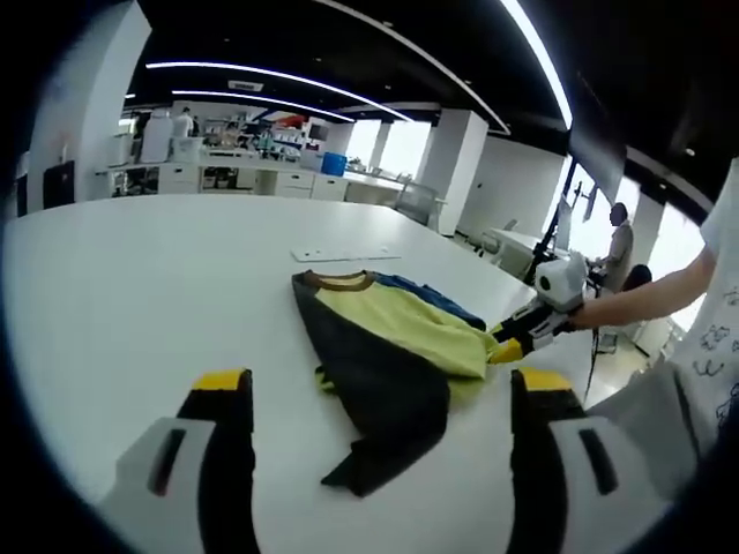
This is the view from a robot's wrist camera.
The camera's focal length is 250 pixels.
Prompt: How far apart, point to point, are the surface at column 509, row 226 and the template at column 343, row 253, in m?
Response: 3.235 m

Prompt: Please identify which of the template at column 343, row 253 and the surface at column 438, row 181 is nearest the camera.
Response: The template at column 343, row 253

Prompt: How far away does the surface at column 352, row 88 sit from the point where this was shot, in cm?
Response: 440.6 cm

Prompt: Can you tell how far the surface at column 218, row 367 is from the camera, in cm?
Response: 20.6 cm

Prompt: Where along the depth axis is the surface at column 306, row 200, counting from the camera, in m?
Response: 1.015 m

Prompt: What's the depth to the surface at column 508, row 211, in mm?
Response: 4579 mm

